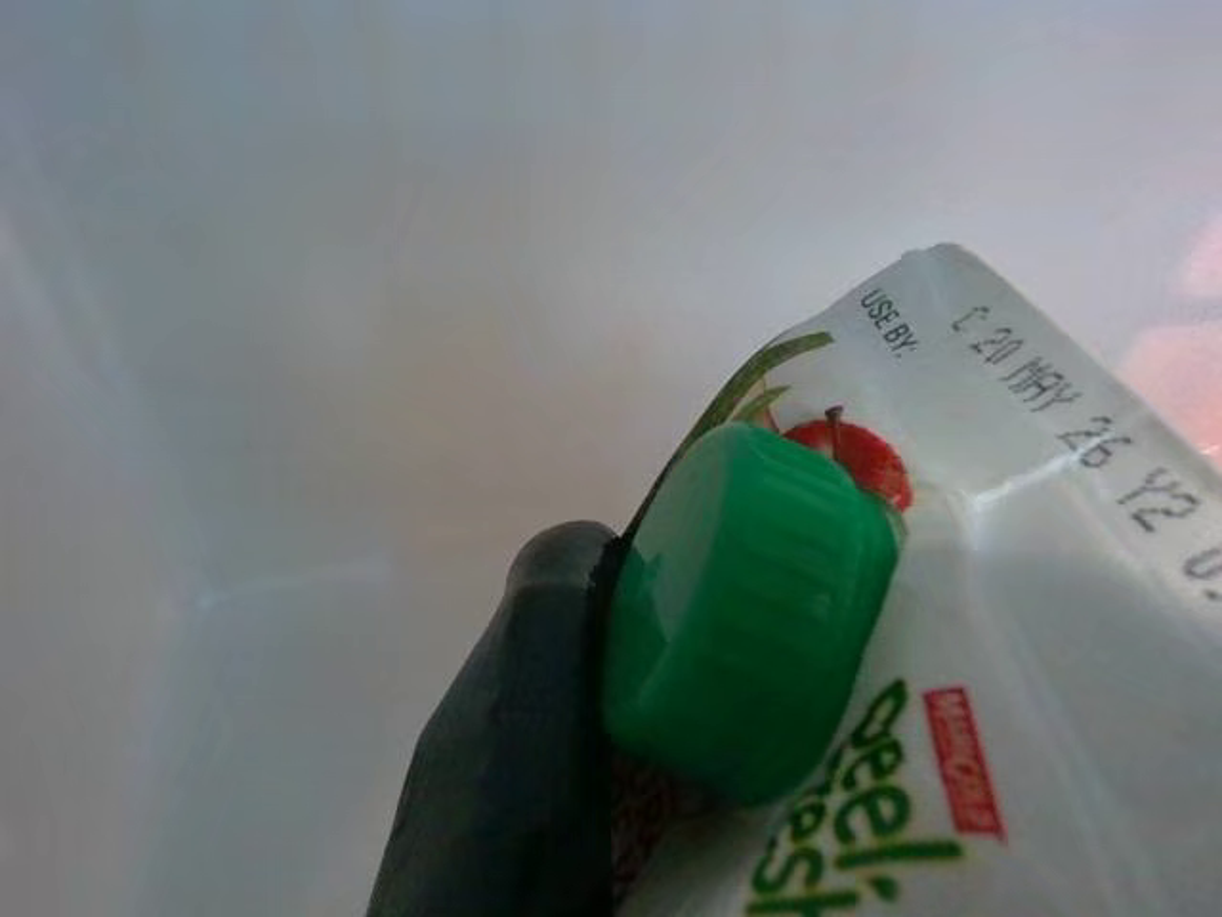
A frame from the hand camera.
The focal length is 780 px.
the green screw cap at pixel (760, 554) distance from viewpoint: 5.9 centimeters.
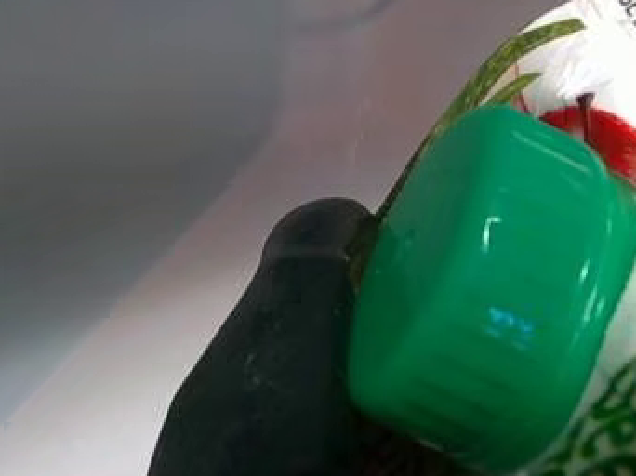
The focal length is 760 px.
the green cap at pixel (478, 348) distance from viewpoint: 6.1 centimeters.
